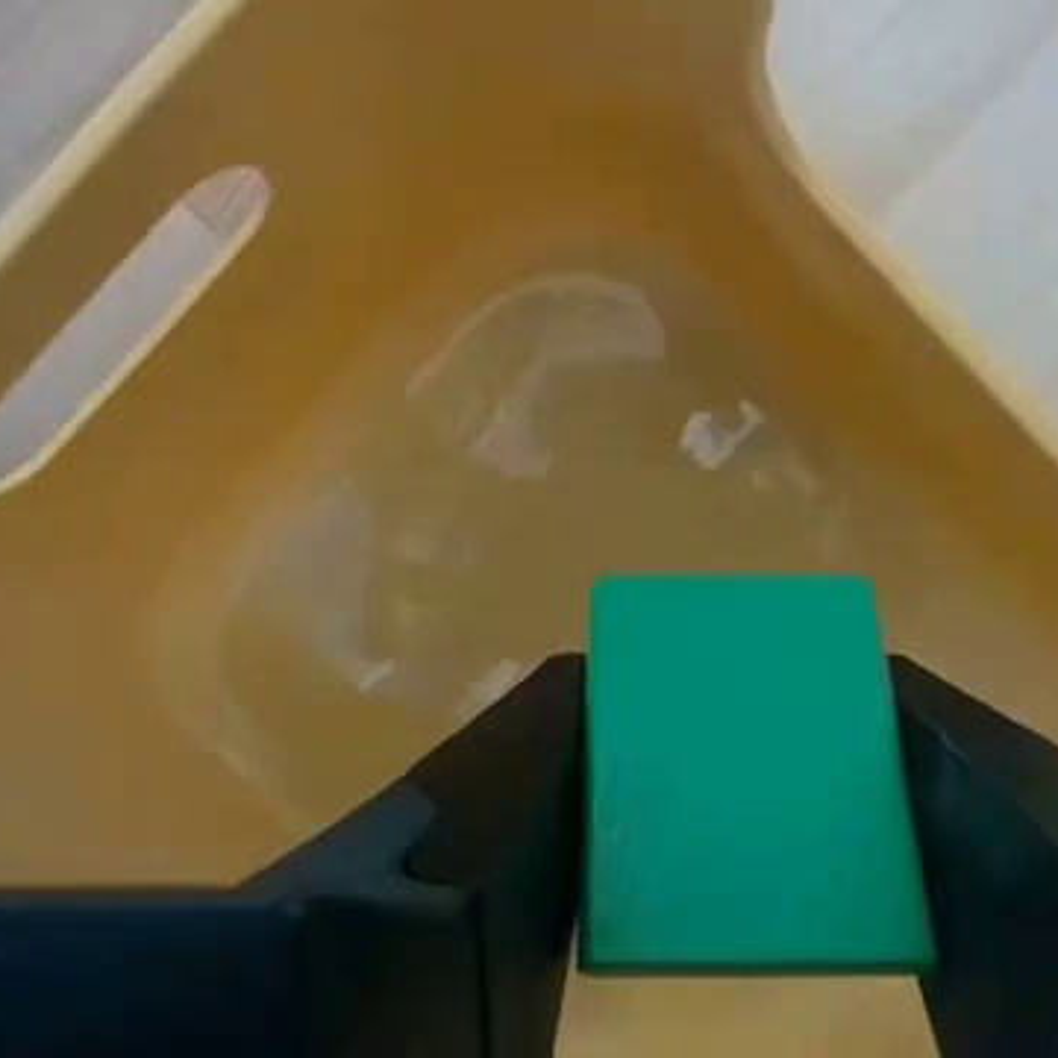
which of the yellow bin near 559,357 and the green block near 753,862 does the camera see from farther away My answer is the yellow bin.
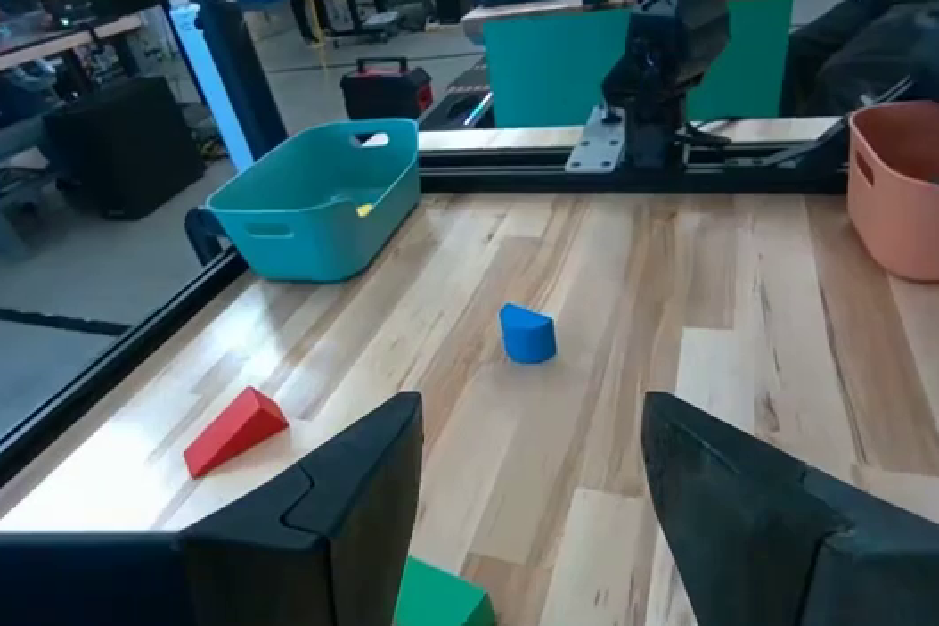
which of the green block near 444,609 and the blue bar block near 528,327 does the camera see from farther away My answer is the blue bar block.
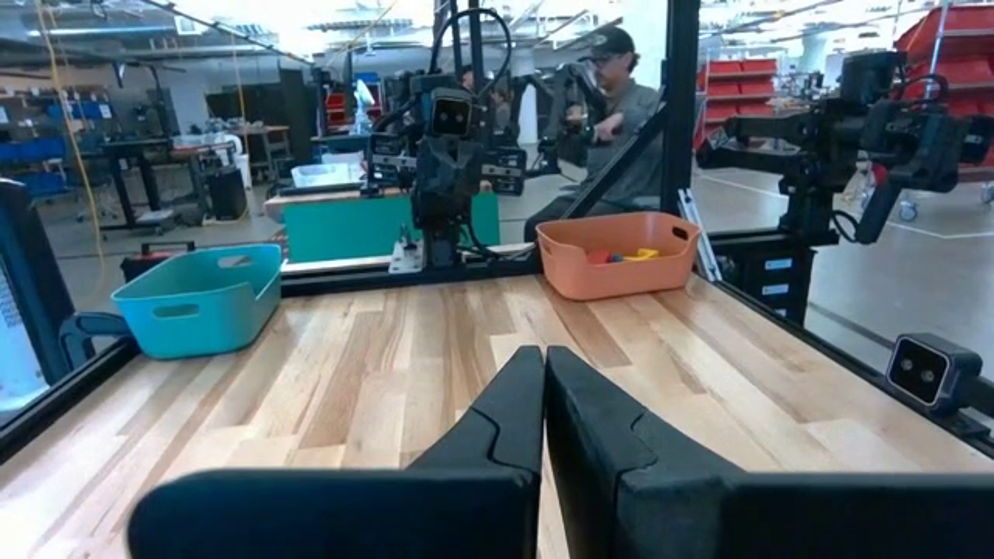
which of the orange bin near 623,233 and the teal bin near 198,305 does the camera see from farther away My answer is the orange bin.
